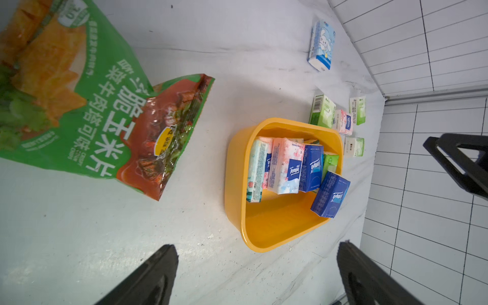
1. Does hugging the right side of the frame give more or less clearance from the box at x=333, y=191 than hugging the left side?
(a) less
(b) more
(a) less
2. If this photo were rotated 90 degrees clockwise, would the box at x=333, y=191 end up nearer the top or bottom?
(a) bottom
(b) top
(a) bottom
